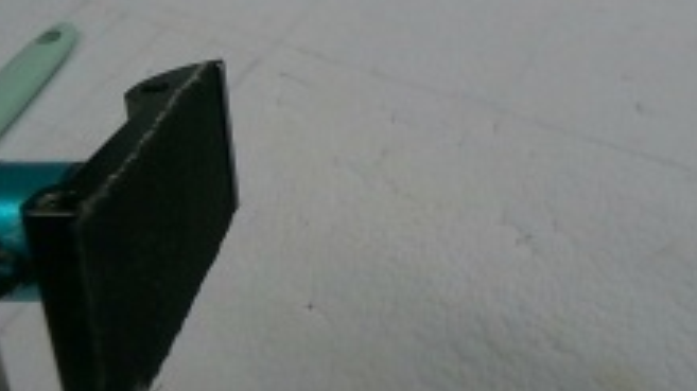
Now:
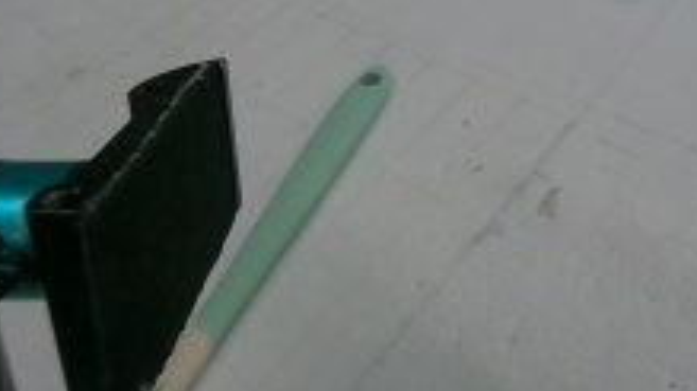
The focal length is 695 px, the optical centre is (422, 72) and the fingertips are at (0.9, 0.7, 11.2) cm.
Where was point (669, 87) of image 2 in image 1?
[362, 16]
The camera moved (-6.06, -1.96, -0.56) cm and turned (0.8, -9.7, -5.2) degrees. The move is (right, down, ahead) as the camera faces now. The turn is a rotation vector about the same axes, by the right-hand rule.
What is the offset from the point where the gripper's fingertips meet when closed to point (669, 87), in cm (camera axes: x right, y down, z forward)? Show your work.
In image 1: (362, 16)
Lens distortion: small
With the camera's turn undone = (362, 16) rotated by (-0.8, 9.7, 5.2) degrees = (485, 26)
Parallax in x = 485 - 669 = -184 px
Pixels from centre = 485 - 422 = 63 px
Depth = (focal length * move right - pixels from centre * move ahead) / parallax = (695 * (-6.06) - 63 * (-0.56)) / (-184) = (-4211.7 - (-35.28)) / (-184) = -4176.42 / (-184) = 22.7 cm
Right of the camera = (x - centre x) * depth / focal length = (669 - 422) * 22.7 / 695 = 8.1 cm
Down from the camera = (y - centre y) * depth / focal length = (87 - 72) * 22.7 / 695 = 0.5 cm
Offset = (right, down, depth) - fingertips = (8.1, 0.5, 22.7) - (0.9, 0.7, 11.2) = (7.2, -0.2, 11.5) cm
If I closed now, would that point be between the fingertips? no
